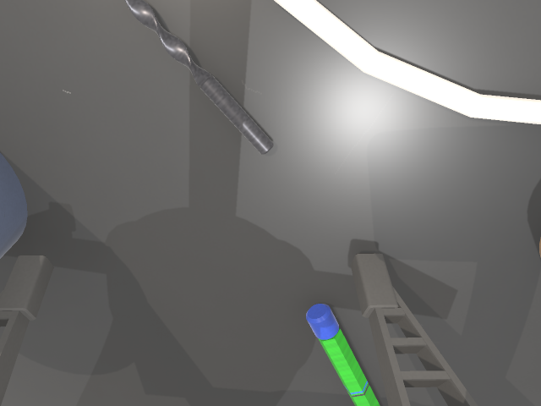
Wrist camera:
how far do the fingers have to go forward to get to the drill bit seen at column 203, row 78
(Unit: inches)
1 in
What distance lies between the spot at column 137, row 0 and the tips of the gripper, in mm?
74 mm
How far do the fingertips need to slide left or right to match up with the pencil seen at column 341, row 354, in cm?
5 cm right
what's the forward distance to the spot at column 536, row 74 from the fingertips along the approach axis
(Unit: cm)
2 cm
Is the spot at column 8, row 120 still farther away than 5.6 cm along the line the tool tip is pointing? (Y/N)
N
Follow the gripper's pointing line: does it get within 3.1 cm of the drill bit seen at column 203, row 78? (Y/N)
N
